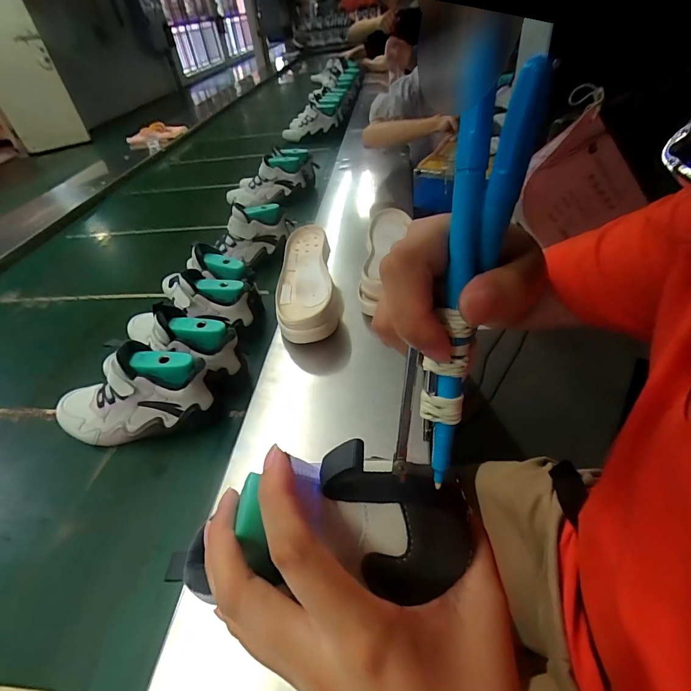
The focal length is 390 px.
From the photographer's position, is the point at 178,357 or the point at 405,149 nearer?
the point at 178,357

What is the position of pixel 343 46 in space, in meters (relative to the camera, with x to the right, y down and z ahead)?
(-0.009, -1.774, 2.334)

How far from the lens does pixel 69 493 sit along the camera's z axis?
19.19 inches

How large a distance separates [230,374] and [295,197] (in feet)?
2.314

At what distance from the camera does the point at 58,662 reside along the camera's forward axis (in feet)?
1.173

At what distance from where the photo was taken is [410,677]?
0.140m

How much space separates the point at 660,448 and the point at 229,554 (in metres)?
0.276

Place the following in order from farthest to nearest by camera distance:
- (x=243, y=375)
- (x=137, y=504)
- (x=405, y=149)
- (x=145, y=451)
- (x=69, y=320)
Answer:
1. (x=405, y=149)
2. (x=69, y=320)
3. (x=243, y=375)
4. (x=145, y=451)
5. (x=137, y=504)

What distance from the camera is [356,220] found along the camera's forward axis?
2.411 m

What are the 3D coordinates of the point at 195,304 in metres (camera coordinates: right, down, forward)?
(-0.234, -0.064, 0.616)

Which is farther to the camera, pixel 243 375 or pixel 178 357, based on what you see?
pixel 243 375

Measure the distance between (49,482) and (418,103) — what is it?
1.226 meters

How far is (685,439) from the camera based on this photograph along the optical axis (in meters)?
0.241

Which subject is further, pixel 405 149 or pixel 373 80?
pixel 373 80

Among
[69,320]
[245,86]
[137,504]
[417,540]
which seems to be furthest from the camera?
[245,86]

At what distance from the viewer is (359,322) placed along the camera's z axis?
0.677 m

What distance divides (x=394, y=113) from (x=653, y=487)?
110.4 centimetres

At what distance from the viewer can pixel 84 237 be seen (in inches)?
41.14

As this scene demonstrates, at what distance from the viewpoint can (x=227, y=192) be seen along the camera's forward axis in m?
1.052

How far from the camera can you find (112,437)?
0.516m

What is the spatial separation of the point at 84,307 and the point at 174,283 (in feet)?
0.964

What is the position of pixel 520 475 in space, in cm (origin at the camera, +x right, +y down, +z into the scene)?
(22.2, 16.5, 49.9)

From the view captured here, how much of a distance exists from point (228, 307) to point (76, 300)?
414 millimetres
